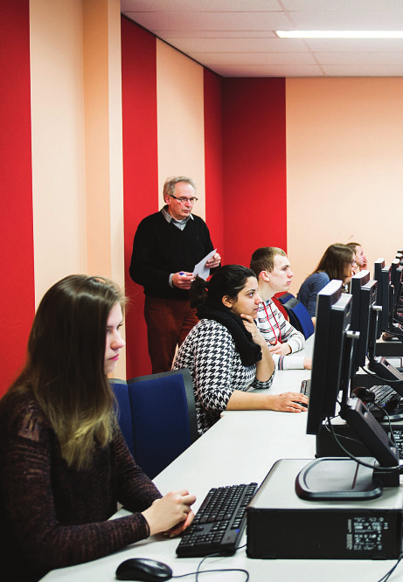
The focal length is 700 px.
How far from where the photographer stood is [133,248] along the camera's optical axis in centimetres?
459

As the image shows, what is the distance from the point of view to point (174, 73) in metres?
5.73

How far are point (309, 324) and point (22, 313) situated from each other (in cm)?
221

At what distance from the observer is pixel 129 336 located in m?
4.89

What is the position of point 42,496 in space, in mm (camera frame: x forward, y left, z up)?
(1420, 321, -416)

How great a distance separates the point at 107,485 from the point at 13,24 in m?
2.56

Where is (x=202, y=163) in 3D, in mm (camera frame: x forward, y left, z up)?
(6531, -8, 1182)

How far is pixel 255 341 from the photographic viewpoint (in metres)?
3.02

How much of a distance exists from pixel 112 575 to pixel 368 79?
6560 millimetres

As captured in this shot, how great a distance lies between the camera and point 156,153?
5359mm

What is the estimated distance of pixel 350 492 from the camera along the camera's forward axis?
142 cm

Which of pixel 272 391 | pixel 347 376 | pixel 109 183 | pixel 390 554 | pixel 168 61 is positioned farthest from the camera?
pixel 168 61

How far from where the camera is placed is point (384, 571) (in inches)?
51.9

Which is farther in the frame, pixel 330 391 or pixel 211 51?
pixel 211 51

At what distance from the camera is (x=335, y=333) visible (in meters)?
1.42

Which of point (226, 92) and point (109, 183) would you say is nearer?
point (109, 183)

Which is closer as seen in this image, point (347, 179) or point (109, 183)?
point (109, 183)

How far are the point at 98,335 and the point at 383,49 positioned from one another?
512 centimetres

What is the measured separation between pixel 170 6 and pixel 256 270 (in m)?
1.87

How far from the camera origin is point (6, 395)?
5.09 feet

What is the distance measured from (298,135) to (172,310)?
10.7 feet

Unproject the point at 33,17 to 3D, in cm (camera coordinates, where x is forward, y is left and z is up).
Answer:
(363, 87, 141)

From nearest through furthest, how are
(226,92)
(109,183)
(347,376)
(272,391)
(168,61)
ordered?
(347,376)
(272,391)
(109,183)
(168,61)
(226,92)
